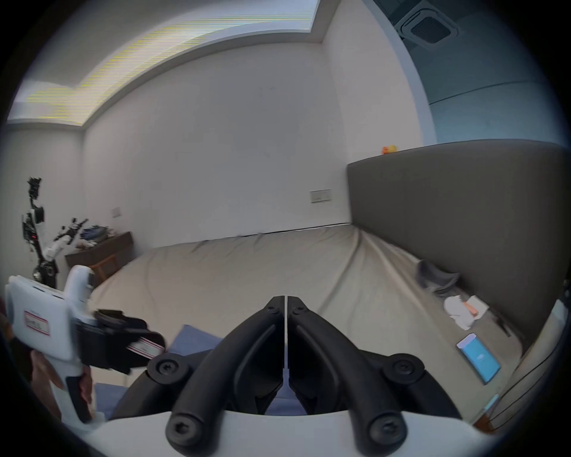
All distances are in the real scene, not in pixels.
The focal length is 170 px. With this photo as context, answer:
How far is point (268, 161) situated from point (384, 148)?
0.869 meters

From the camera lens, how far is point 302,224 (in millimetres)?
1442

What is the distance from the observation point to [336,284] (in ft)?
1.996

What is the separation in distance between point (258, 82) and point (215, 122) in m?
0.520

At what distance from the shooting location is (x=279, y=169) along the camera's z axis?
1320mm

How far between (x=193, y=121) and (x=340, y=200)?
1.482 m

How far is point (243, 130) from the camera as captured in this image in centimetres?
121.4

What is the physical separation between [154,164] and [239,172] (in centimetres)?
86.8

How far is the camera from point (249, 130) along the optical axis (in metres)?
1.219

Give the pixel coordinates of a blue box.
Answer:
(478,358)

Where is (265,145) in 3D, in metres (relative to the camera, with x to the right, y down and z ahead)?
(-0.159, -0.680, 1.261)

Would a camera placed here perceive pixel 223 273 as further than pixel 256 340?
Yes

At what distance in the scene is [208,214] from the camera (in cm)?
136.7

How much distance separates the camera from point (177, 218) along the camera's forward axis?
135.2 cm

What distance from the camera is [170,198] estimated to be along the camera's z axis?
1.299 metres

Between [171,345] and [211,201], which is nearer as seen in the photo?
[171,345]

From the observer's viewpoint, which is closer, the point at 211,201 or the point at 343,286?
the point at 343,286

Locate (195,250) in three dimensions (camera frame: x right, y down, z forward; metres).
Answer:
(-0.710, 0.168, 1.209)
